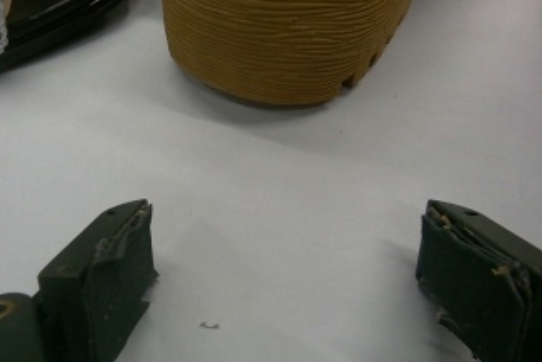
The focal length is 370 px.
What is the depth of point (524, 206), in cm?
11.7
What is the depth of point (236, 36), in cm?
11.7
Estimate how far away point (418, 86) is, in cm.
14.9
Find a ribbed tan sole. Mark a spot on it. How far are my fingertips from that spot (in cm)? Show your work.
Where the fingertips would meet: pixel (282, 223), depth ~ 11.2 cm
Ribbed tan sole: pixel (275, 51), depth ~ 11.8 cm
Forward = object depth - fingertip depth = 11.8 - 11.2 = 0.6 cm
Right of the fingertips ~ -0.2 cm
Down from the fingertips ~ -5.5 cm
Total distance = sqrt(forward**2 + right**2 + down**2) = sqrt(0.6**2 + (-0.2)**2 + (-5.5)**2) = 5.5 cm
